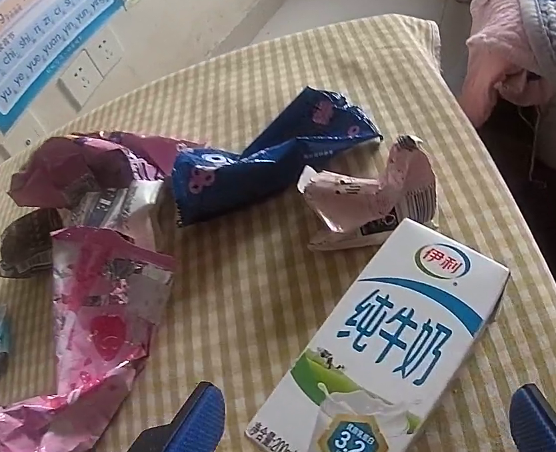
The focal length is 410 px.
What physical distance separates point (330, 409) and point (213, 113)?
0.245 meters

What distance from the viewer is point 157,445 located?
0.083 meters

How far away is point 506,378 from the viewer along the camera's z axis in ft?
0.484

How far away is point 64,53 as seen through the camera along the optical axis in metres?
0.685

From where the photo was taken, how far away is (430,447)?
142 millimetres

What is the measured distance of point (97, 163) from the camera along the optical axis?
0.237 meters

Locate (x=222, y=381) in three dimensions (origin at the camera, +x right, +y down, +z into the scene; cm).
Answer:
(-2.9, 7.3, 18.8)

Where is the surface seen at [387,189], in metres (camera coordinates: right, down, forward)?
(0.049, -0.017, 0.182)

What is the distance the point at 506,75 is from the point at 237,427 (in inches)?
11.44

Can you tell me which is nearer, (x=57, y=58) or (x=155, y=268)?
(x=155, y=268)

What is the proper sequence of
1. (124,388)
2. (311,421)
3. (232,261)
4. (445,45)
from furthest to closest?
(445,45)
(232,261)
(124,388)
(311,421)

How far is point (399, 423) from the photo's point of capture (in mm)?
119

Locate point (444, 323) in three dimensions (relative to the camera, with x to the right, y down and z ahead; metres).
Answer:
(0.059, 0.034, 0.134)

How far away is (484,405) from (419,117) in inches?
7.08

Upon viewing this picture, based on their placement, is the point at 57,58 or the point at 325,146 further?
the point at 57,58

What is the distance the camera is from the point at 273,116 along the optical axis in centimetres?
28.4

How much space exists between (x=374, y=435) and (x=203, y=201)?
0.139m

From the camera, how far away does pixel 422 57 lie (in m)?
0.287

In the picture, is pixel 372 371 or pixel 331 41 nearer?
pixel 372 371

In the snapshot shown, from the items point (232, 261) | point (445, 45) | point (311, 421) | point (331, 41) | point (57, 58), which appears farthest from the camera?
point (445, 45)

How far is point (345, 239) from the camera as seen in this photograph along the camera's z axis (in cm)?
19.7

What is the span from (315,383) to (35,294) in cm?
23.4

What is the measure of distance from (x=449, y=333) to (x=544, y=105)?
0.838ft
